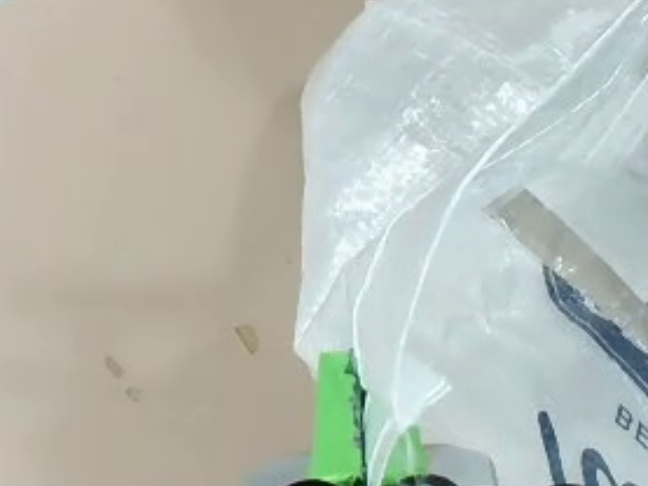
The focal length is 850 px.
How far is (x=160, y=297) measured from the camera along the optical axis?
1.181 feet

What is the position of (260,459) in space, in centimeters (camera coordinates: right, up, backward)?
(-2.8, -9.2, -35.5)

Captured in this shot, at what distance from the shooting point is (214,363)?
1.176 feet

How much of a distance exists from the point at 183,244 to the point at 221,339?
1.73 inches

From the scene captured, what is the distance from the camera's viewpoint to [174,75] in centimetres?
36.7

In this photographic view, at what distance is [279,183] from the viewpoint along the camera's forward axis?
1.195 feet

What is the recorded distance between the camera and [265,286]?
36.1 cm

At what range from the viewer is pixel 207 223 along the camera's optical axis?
363 mm

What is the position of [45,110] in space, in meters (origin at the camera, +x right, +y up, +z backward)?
(-0.126, 0.058, -0.365)

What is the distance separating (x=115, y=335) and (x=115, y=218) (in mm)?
50

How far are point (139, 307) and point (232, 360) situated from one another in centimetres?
4.6

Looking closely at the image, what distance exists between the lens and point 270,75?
0.368 meters

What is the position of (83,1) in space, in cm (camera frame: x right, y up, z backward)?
(-11.2, 10.9, -36.9)

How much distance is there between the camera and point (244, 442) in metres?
0.356

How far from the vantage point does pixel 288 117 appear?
36.6 cm

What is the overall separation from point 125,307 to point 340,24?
156 mm
